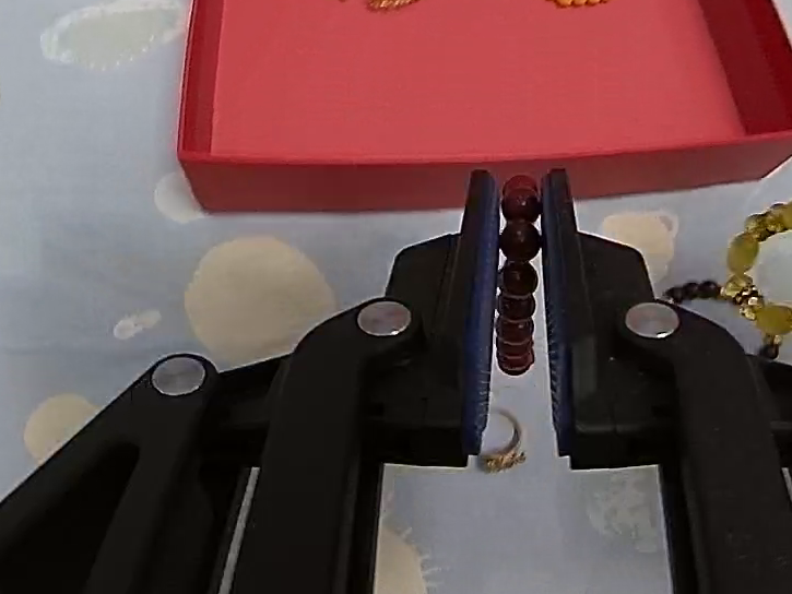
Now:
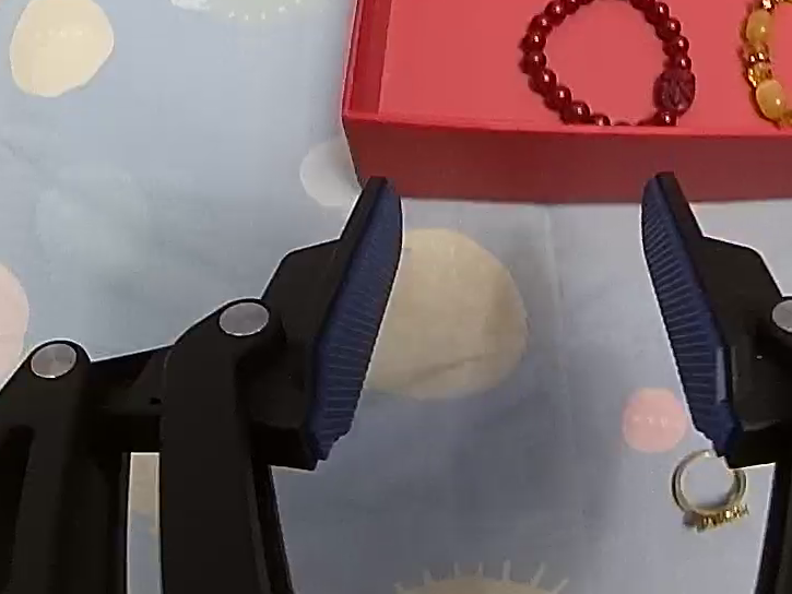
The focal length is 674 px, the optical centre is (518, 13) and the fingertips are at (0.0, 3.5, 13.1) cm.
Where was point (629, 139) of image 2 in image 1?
[413, 165]
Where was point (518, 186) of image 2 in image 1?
[324, 204]
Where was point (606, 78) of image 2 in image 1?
[394, 112]
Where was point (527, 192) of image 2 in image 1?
[329, 209]
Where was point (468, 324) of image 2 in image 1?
[291, 312]
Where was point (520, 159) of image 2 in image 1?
[325, 185]
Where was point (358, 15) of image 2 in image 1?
[189, 67]
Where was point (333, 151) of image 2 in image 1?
[177, 180]
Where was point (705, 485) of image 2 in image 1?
[493, 436]
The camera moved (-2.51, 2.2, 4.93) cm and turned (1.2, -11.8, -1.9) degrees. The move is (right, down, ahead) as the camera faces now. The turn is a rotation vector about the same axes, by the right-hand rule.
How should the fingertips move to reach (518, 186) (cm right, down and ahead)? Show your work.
Match in image 1: (324, 204)
Lens distortion: too large to triangulate
Depth ≈ 18.2 cm
Right of the camera = (x − centre x) × depth / focal length = (518 − 518) × 18.2 / 674 = 0.0 cm
Down from the camera = (y − centre y) × depth / focal length = (186 − 13) × 18.2 / 674 = 4.7 cm
From the fingertips = (right, down, depth) − fingertips = (0.0, 4.7, 18.2) − (0.0, 3.5, 13.1) = (0.0, 1.2, 5.1) cm
Between the fingers? no
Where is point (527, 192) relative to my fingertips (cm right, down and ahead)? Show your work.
Match in image 1: (329, 209)
Lens distortion: too large to triangulate
Depth ≈ 18.5 cm
Right of the camera = (x − centre x) × depth / focal length = (527 − 518) × 18.5 / 674 = 0.2 cm
Down from the camera = (y − centre y) × depth / focal length = (192 − 13) × 18.5 / 674 = 4.9 cm
From the fingertips = (right, down, depth) − fingertips = (0.2, 4.9, 18.5) − (0.0, 3.5, 13.1) = (0.2, 1.4, 5.4) cm
Between the fingers? no
